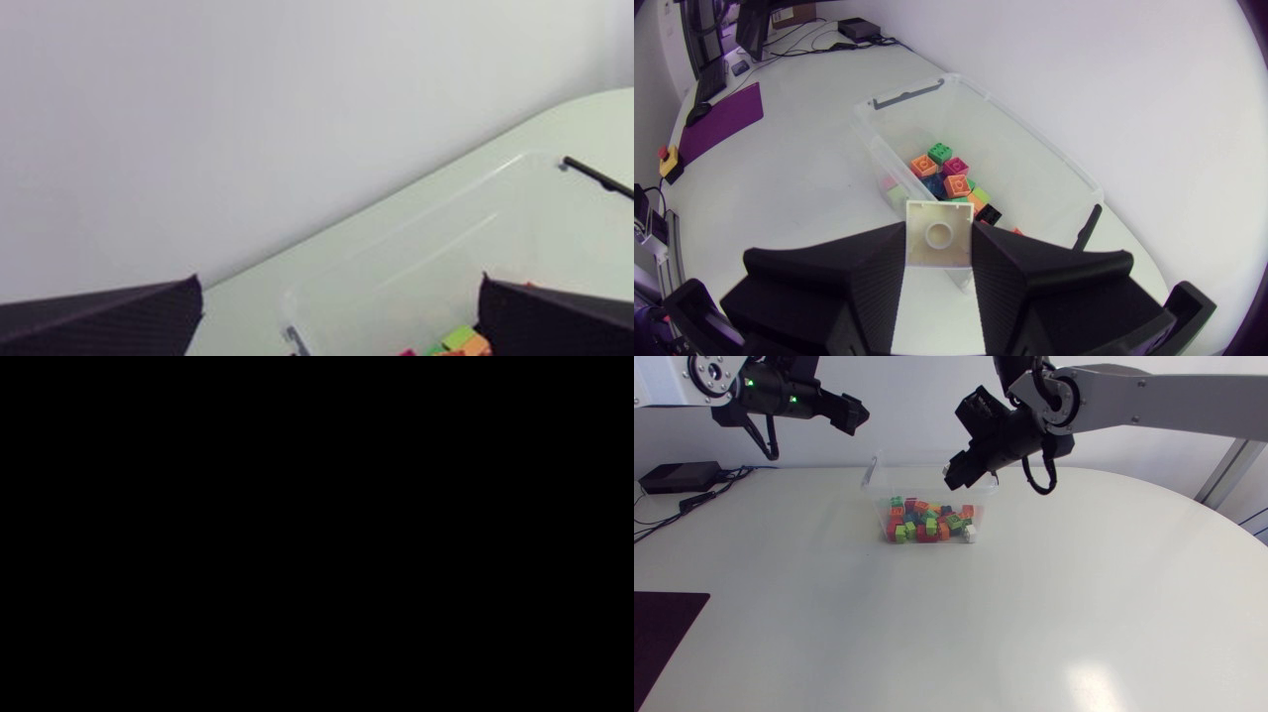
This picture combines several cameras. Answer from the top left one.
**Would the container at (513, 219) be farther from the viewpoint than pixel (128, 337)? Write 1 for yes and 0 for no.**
1

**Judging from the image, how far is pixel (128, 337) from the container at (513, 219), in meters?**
Roughly 0.387 meters in a straight line.

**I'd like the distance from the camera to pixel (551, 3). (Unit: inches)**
About 26.4 inches.

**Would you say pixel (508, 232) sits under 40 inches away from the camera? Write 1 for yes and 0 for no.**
1

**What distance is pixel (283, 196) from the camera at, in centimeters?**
Roughly 59.9 centimeters.

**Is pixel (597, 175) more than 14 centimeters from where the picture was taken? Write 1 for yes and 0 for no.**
1

